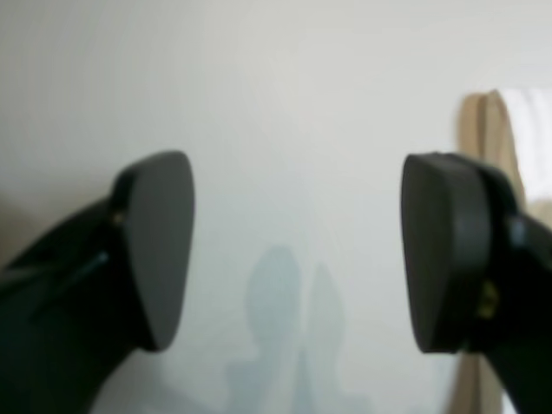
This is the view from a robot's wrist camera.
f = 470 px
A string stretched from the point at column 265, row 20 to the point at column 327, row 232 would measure 11.4 centimeters.
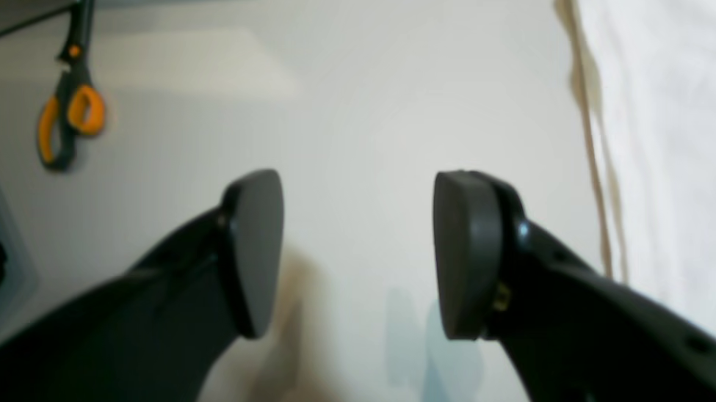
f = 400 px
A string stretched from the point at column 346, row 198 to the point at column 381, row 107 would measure 6.1 centimeters.
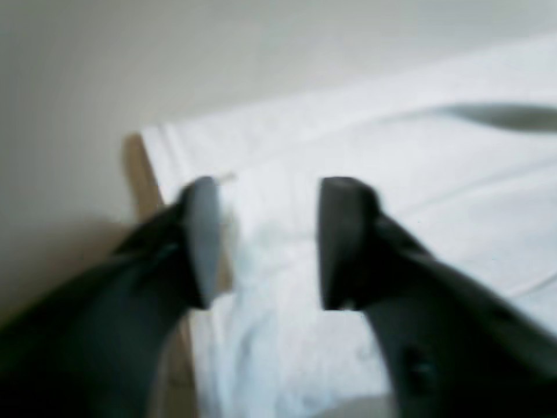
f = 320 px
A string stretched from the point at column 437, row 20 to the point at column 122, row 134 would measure 21.4 centimeters.
